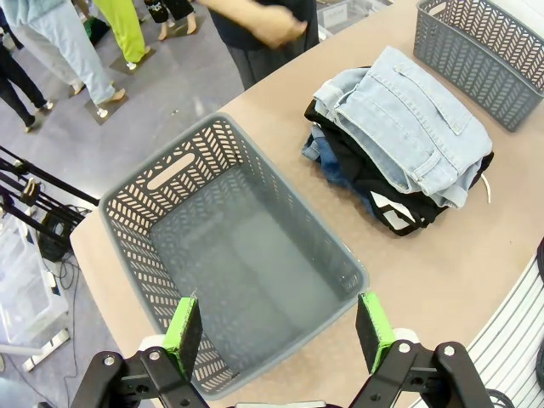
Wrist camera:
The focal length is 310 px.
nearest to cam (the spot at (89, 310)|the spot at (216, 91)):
the spot at (89, 310)
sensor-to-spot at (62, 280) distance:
1.49 metres
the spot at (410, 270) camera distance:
0.41 metres
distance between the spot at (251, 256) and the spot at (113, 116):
1.92 metres
